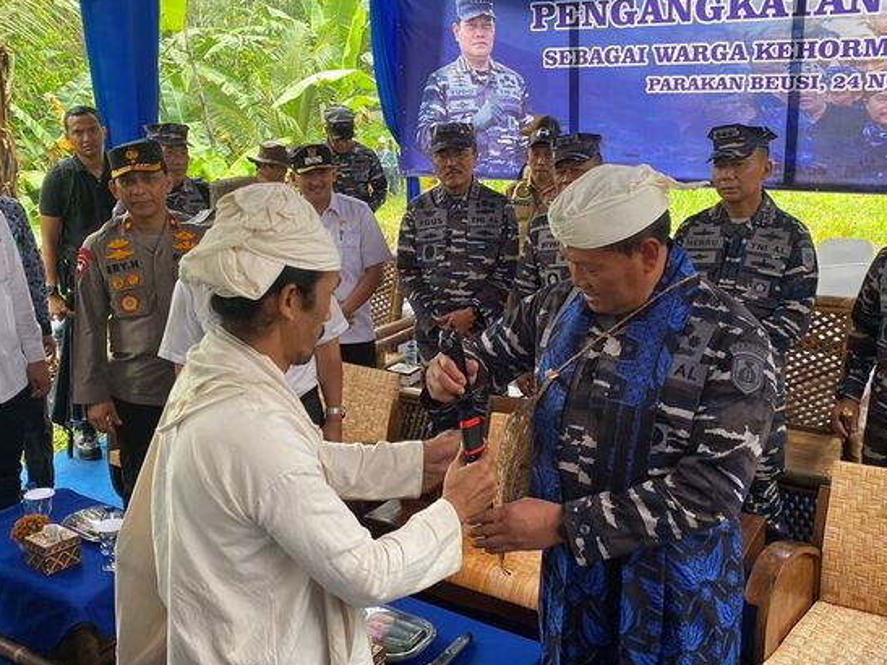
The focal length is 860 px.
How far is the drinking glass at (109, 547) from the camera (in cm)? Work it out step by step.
Opposite edges: (113, 516), (104, 571)
Actual size ≈ 20.0 cm
Size in the image = sqrt((113 - 104)^2 + (571 - 516)^2) = 56 px
Distance = focal length * actual size / size in the image = 860 * 20.0 / 56 = 307.1 cm
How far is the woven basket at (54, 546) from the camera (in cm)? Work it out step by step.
Opposite edges: (28, 561), (79, 536)
Actual size ≈ 19.7 cm
Size in the image = sqrt((79 - 28)^2 + (561 - 536)^2) = 57 px
Distance = focal length * actual size / size in the image = 860 * 19.7 / 57 = 297.2 cm
